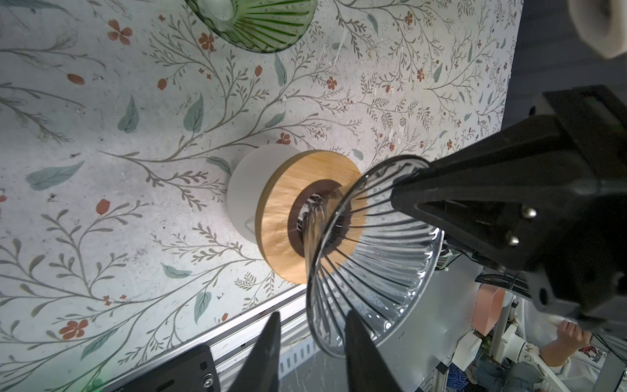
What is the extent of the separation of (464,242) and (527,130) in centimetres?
6.4

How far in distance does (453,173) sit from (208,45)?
0.684 ft

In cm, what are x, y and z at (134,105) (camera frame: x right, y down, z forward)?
(-13.7, -6.5, 17.2)

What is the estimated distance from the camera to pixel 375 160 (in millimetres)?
339

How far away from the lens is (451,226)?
0.135 m

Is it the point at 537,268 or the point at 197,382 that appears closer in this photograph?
the point at 537,268

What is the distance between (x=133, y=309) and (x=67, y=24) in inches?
8.12

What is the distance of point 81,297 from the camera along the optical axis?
17.8 cm

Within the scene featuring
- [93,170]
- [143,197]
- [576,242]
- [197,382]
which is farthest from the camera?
[197,382]

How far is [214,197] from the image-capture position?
21.9 cm

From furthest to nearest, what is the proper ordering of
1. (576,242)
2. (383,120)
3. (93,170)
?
(383,120) → (93,170) → (576,242)

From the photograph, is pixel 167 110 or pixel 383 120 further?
pixel 383 120

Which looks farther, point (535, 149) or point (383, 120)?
point (383, 120)

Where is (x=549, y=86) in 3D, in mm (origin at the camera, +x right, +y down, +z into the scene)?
(577, -251, 551)

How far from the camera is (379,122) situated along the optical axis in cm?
32.6

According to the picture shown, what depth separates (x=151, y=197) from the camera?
19.0 cm

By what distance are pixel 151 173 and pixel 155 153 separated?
16mm

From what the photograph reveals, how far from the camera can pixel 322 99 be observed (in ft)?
0.869

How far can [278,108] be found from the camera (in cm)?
23.7

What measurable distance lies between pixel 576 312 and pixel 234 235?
0.247 metres

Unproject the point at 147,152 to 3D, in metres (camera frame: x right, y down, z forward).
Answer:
(-0.135, -0.033, 0.182)

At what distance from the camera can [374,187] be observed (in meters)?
0.140

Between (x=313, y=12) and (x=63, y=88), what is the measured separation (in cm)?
17.4
